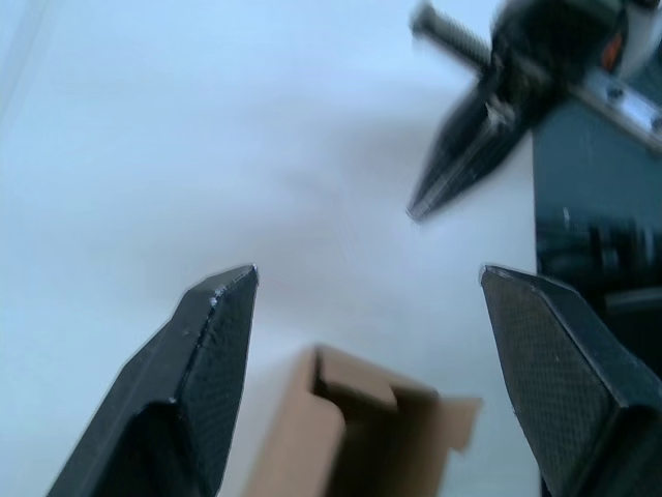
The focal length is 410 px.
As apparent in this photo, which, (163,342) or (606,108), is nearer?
(163,342)

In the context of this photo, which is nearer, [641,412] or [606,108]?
[641,412]

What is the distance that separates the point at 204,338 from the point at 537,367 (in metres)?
0.058

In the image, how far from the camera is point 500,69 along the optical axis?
173mm

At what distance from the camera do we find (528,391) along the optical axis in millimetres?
77

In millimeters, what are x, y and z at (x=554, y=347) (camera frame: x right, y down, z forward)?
(37, 17, 67)

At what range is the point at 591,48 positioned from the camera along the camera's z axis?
0.153 metres

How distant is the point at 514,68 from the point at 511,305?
127 mm

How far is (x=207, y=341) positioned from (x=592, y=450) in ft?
0.197

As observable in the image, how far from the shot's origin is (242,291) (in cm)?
8.6

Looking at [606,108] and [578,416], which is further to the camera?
[606,108]

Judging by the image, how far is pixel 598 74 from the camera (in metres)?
0.162

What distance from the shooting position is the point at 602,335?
63 mm

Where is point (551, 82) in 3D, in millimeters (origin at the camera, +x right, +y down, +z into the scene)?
(90, -67, 164)

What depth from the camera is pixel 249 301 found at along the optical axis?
0.302 ft

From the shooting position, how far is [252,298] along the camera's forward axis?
3.73 inches

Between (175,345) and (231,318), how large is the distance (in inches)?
0.58
